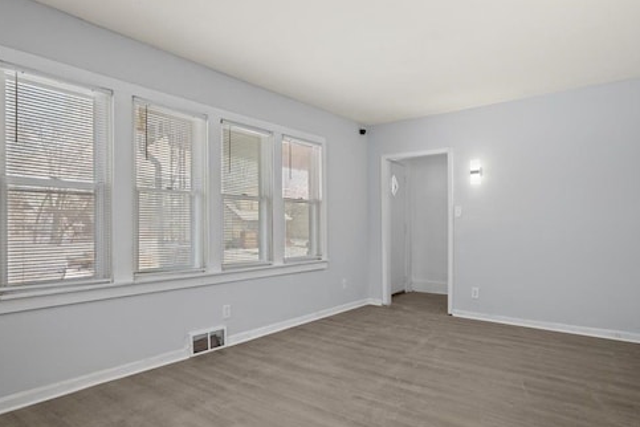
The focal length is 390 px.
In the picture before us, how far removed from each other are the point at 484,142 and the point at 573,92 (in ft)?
3.50

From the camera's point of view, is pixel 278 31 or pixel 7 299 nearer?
pixel 7 299

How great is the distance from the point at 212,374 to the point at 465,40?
3.51 metres

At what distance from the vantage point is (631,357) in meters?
3.63

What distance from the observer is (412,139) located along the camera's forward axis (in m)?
5.87

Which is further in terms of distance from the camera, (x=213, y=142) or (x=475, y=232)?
(x=475, y=232)

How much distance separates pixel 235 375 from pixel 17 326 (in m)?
1.56

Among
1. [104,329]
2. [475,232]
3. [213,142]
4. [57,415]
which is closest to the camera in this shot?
[57,415]

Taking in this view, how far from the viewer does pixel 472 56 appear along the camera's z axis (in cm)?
374

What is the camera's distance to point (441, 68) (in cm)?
402

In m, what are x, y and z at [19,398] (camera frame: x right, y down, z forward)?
(-2.02, 1.24, 2.55)

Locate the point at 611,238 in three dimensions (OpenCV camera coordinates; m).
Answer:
(3.15, 0.27, 4.34)

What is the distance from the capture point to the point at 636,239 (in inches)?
166

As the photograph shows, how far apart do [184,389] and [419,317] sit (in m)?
3.32

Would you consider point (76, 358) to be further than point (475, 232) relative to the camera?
No

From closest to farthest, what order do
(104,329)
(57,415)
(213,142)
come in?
(57,415) → (104,329) → (213,142)

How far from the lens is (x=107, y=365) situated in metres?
3.03

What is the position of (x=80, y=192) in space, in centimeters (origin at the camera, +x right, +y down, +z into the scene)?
(-184, -15, 299)

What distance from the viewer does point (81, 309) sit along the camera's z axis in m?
2.91

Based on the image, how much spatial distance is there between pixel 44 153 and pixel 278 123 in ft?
8.28

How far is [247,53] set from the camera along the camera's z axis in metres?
3.64

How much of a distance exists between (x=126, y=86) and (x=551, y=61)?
12.7 feet

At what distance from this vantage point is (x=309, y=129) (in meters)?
5.21
